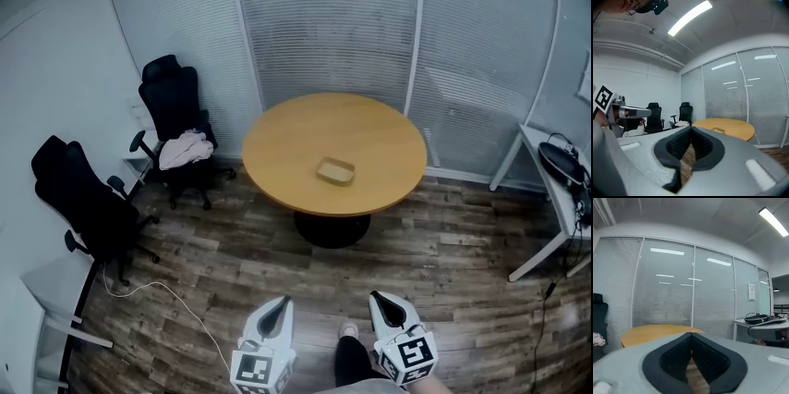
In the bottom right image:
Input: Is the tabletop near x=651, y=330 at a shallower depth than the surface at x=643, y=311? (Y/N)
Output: Y
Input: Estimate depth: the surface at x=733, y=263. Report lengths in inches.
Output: 80.8 in
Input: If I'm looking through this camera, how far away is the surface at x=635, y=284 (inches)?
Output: 53.7 in
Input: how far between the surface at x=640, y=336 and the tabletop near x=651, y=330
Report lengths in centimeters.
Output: 22.9 cm
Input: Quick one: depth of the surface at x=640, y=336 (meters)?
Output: 0.811 m
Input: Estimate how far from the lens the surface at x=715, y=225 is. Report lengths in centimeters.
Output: 198.2 cm
